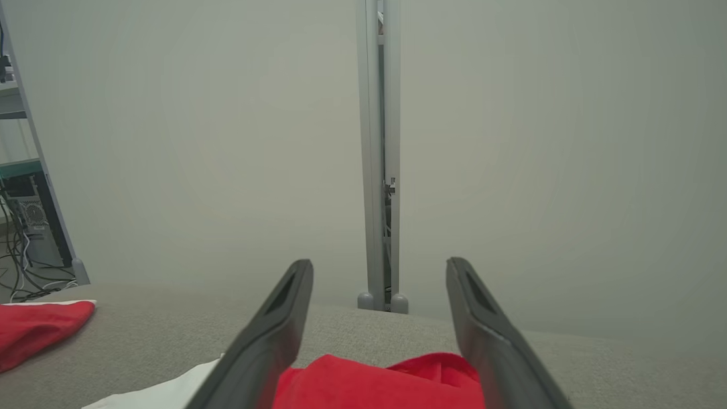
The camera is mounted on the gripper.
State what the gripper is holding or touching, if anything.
The gripper's fingers are open and don't appear to be holding anything, though red and white fabric lies just below them.
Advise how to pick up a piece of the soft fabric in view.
Pinch a raised fold firmly between the fingers and lift slowly so it doesn't slip.
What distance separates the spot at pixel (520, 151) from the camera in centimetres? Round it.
56
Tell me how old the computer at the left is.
Can't tell from a photo.
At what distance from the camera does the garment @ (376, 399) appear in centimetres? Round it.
22
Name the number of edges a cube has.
Twelve.
